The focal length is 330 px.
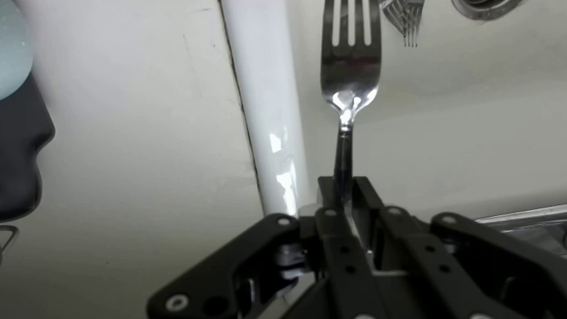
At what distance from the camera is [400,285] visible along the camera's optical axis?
0.092m

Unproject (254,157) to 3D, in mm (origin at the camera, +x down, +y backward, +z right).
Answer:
(-2, -290, -26)

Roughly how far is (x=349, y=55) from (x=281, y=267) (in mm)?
97

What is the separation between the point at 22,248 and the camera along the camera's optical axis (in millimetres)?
325

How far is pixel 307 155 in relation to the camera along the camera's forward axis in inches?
11.74

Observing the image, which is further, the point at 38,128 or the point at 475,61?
the point at 475,61

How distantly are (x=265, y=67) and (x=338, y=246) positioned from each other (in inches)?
7.13

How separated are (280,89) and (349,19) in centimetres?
11.3

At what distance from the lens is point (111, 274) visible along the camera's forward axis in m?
0.349

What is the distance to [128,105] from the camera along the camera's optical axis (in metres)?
0.267

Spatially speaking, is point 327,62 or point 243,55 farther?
point 243,55

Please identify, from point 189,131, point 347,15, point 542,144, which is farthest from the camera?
point 542,144

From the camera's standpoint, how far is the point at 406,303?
0.084 meters

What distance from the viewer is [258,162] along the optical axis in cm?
29.1

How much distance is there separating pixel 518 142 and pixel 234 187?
357 millimetres

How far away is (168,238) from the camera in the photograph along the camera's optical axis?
33.2 centimetres

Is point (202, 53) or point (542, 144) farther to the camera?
point (542, 144)

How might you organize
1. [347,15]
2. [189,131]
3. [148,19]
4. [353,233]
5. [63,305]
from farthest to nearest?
[63,305] > [189,131] > [148,19] > [347,15] > [353,233]

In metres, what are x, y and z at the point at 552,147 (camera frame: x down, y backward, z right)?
(-0.014, -0.396, 0.325)

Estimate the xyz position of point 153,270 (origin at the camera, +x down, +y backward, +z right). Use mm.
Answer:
(118, -351, -138)

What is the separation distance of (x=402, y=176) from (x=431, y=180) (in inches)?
1.28

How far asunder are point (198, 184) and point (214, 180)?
1.5 cm

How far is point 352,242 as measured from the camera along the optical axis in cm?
10.1
